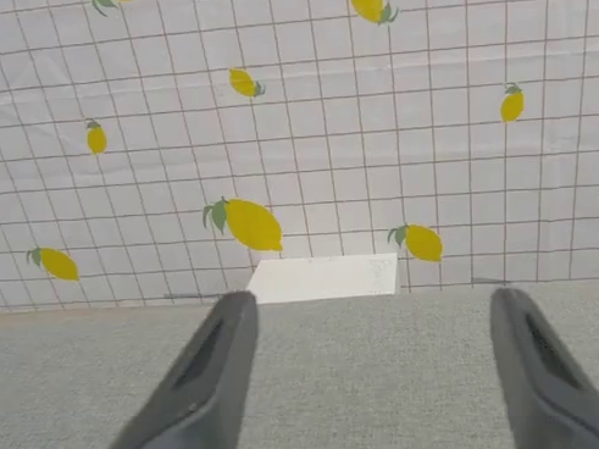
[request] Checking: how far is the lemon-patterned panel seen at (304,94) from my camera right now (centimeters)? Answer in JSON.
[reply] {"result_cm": 86.0}
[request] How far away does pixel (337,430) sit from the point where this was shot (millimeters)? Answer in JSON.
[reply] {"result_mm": 269}
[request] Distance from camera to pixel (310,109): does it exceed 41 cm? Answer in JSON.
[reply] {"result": true}
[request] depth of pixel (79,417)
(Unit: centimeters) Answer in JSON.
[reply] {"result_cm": 31.5}
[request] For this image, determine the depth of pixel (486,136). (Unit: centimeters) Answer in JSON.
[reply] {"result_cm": 84.3}
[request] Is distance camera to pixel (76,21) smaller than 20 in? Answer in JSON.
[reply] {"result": false}
